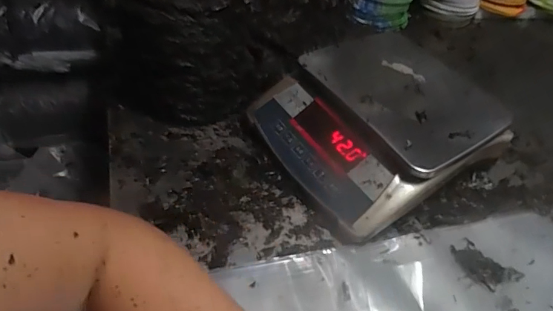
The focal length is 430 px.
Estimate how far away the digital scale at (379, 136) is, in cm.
68.7
